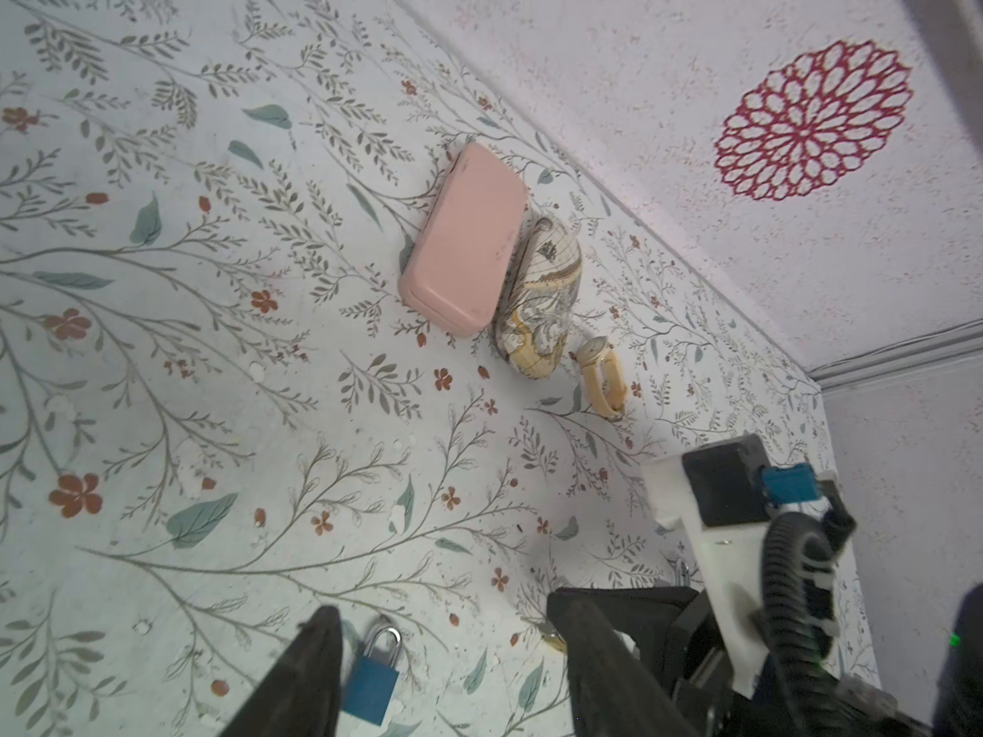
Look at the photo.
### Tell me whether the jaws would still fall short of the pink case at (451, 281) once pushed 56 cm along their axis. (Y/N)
N

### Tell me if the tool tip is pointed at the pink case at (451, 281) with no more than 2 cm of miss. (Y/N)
Y

